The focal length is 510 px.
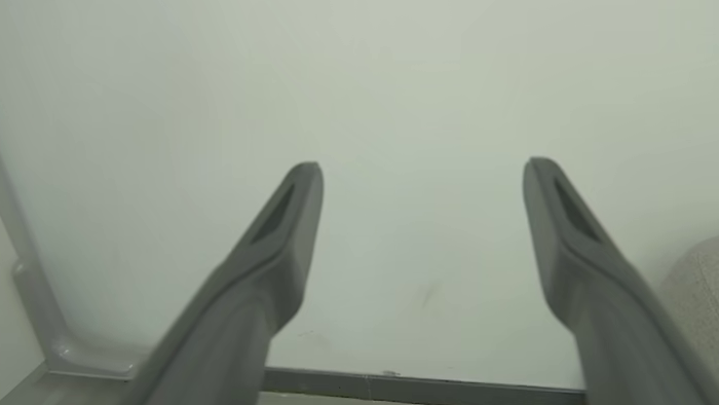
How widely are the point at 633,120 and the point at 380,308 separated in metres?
0.385

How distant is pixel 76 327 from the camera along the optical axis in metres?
0.856

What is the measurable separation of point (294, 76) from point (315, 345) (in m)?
0.390

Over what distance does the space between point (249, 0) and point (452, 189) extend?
0.989 ft

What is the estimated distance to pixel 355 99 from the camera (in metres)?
0.555

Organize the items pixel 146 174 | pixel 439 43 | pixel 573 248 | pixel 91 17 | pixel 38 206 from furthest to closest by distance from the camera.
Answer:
1. pixel 38 206
2. pixel 146 174
3. pixel 91 17
4. pixel 439 43
5. pixel 573 248

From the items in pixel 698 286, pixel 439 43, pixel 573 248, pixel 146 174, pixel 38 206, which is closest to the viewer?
pixel 573 248

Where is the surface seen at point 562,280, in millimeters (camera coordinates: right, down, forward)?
(33, 13, 84)

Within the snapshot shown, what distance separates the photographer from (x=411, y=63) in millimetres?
517

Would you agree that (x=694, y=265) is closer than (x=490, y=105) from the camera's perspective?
Yes

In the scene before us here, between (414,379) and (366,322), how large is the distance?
110 millimetres

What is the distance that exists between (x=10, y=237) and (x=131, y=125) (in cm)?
28.0

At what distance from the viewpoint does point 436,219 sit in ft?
1.961

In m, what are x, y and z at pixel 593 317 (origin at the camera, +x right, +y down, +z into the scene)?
(0.034, 0.016, 0.073)

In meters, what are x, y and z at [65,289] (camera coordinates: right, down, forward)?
(-0.454, 0.133, 0.835)

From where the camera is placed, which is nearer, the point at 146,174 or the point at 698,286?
the point at 698,286

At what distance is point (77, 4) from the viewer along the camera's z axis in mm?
600

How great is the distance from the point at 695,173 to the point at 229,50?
1.658 feet

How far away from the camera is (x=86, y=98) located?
2.161 feet

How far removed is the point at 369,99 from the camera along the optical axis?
550 millimetres

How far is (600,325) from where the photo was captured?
7.2 centimetres

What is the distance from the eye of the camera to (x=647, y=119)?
0.472 metres

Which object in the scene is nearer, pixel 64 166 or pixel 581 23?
pixel 581 23
